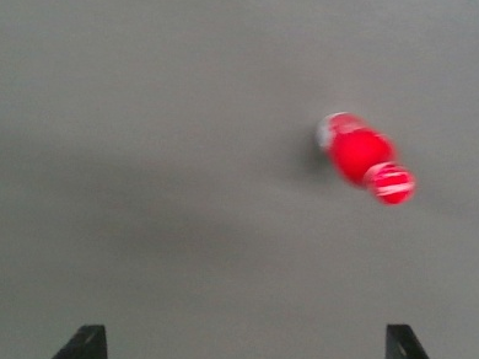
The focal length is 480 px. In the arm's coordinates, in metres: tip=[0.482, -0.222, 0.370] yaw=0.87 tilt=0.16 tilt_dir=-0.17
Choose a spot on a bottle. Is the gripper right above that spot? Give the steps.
Bottle: pixel (364, 155)
Going straight down, the gripper lands at: (235, 131)
Gap right in the image ≈ 0.106 m
Gap up in the image ≈ -0.001 m
Image right, in the arm's axes = (cos(yaw), sin(yaw)) = (cos(0.87), sin(0.87)) = (0.645, 0.764)
Image up, in the arm's axes = (-sin(yaw), cos(yaw)) = (-0.764, 0.645)
Move = gap right × image right + gap up × image up = 0.106 × (0.645, 0.764) + (-0.001) × (-0.764, 0.645) = (0.069, 0.080) m
Goal = tip + move = (0.482, -0.222) + (0.069, 0.080) = (0.551, -0.142) m
Distance to move = √(0.069² + 0.080²) = 0.106 m
Lined up (within 0.02 m)? 0.106 ≥ 0.02, so no
